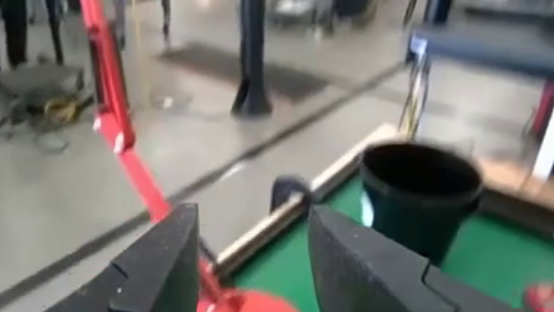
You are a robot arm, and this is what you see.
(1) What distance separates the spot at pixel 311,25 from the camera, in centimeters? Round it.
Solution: Approximately 464 cm
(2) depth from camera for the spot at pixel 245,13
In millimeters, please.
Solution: Approximately 2680 mm
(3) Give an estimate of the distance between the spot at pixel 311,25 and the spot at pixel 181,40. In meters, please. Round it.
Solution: Approximately 1.30 m
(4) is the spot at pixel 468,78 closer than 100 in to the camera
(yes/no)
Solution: No
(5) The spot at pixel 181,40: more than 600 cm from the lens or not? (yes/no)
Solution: No
